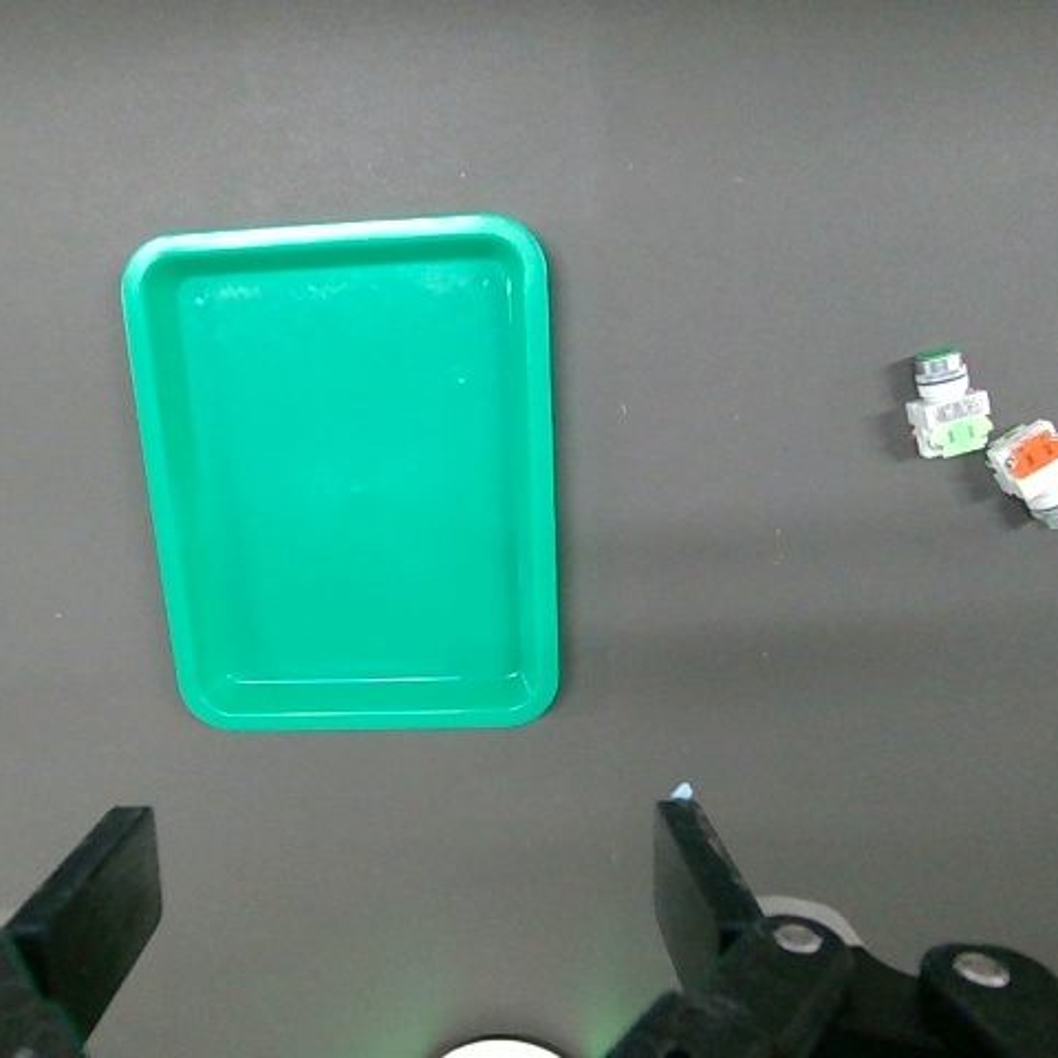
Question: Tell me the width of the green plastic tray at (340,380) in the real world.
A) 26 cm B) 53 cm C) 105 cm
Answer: A

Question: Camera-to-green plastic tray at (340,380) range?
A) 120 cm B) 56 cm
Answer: B

